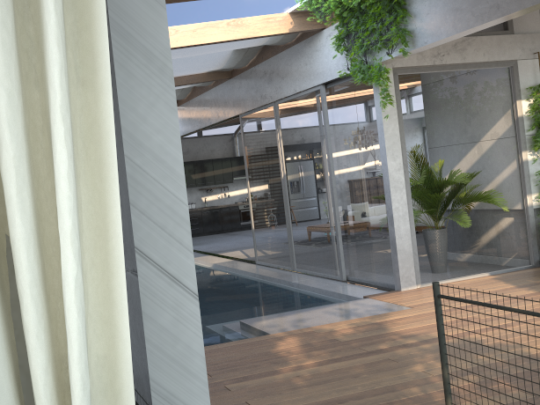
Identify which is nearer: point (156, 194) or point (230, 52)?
point (156, 194)

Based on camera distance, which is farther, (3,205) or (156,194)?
(156,194)

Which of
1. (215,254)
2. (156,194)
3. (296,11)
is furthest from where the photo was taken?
(215,254)

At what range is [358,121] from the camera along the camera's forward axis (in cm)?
1002

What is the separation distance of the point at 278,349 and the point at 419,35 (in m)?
3.69

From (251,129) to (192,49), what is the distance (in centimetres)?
311

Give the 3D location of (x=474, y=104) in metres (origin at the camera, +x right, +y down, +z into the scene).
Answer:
(2.55, -1.23, 9.74)

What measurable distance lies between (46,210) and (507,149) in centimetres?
896

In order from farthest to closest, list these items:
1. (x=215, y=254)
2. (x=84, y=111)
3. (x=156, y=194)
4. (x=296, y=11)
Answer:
1. (x=215, y=254)
2. (x=296, y=11)
3. (x=156, y=194)
4. (x=84, y=111)

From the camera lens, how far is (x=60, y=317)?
170 centimetres

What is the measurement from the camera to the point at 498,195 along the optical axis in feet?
32.3

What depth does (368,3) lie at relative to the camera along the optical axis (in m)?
8.40

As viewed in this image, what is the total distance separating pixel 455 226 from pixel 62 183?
8.50 metres

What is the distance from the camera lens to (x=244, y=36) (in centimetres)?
1001

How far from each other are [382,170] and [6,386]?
26.5 feet

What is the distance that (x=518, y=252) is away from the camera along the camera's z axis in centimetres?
995

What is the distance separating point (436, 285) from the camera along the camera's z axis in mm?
3834

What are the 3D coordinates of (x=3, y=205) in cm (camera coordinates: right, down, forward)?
(-58, 1, 170)

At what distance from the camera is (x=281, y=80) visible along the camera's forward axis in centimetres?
1202

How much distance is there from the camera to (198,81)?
46.4 feet

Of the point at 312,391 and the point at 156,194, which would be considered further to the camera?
the point at 312,391

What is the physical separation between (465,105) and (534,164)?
48.8 inches

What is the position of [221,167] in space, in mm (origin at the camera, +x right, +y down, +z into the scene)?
(-1507, -1075, 24038)
